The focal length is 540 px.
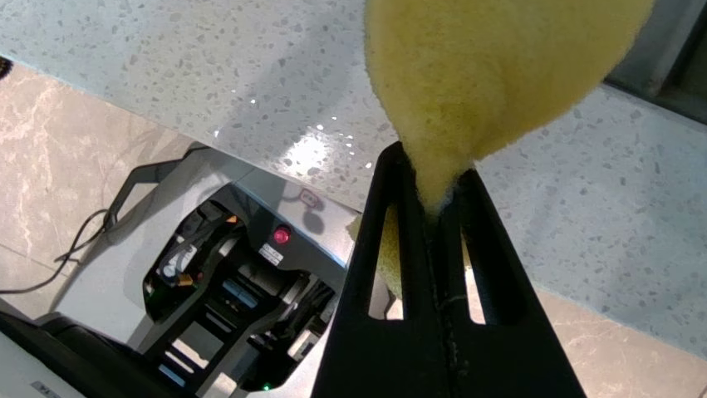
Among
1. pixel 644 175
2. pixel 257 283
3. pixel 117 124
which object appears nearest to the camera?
pixel 644 175

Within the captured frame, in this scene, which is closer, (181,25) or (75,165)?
(181,25)

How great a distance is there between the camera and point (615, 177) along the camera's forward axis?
24.8 cm

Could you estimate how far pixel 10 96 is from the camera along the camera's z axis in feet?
4.333

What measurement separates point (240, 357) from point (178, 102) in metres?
0.945

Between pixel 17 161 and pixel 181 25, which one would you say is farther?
pixel 17 161

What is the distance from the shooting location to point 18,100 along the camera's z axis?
1317mm

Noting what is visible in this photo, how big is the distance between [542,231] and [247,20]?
0.178m

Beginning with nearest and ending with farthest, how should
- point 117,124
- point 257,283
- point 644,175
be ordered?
point 644,175, point 257,283, point 117,124

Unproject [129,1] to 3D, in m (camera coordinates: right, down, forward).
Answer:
(-0.114, -0.101, 0.275)

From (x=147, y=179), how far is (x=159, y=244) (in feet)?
0.414

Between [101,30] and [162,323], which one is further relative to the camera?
[162,323]

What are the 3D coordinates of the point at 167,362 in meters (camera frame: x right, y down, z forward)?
(-0.303, 0.267, 0.900)

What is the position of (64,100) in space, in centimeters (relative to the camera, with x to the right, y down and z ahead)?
(-68.6, -23.5, 129.4)

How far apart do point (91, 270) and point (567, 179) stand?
1.049m

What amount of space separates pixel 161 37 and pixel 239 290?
81.1 centimetres

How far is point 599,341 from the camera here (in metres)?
1.202

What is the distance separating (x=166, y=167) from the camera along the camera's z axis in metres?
1.026

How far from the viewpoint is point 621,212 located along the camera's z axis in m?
0.251

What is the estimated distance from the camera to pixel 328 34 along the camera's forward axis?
0.258 metres

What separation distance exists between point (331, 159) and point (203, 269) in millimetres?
834

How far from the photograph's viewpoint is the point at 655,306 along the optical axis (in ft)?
0.846

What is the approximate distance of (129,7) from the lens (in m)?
0.276
